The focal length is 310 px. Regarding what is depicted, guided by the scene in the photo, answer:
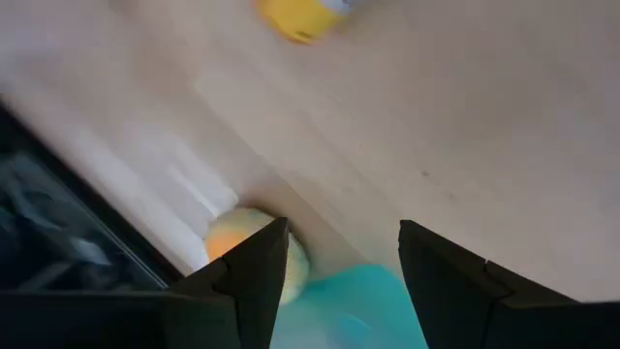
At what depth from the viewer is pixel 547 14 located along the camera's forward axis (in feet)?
0.34

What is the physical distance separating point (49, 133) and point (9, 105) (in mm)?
68

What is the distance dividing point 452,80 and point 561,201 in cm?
6.8

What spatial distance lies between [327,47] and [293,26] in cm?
3.2

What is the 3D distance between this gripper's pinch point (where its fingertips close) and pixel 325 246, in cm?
11.1

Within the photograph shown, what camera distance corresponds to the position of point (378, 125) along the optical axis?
5.96 inches

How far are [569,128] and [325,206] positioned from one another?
0.410 feet

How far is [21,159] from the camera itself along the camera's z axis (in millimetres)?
380

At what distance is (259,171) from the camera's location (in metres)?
0.21

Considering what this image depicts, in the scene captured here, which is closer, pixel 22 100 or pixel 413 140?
pixel 413 140

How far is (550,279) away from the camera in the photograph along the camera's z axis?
149 millimetres

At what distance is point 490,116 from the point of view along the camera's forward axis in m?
0.13

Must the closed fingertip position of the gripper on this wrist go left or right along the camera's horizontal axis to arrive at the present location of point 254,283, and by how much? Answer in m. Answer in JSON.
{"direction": "left", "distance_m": 0.023}

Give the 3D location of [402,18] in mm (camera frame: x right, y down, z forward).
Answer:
(35, -63, 123)

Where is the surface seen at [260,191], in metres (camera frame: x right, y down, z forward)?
(-0.037, 0.010, 0.220)

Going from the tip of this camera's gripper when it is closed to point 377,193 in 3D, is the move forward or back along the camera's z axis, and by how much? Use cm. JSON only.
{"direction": "forward", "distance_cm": 6.3}

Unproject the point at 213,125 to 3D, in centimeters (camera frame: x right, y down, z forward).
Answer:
(-6.6, -3.5, 20.8)

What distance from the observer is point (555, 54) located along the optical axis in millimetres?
106

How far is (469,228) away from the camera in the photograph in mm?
156

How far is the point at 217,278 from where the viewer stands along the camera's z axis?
6.3 centimetres

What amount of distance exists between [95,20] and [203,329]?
0.817 ft

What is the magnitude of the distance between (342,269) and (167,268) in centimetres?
24.7

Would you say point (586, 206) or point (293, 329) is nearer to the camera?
point (586, 206)

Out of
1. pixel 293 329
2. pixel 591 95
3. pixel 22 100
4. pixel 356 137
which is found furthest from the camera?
pixel 22 100

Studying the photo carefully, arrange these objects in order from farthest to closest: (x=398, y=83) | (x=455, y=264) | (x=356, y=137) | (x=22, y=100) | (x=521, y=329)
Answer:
1. (x=22, y=100)
2. (x=356, y=137)
3. (x=398, y=83)
4. (x=455, y=264)
5. (x=521, y=329)

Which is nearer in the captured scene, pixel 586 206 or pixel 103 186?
pixel 586 206

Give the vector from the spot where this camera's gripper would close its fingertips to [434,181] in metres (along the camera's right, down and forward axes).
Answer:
(0.049, -0.017, 0.043)
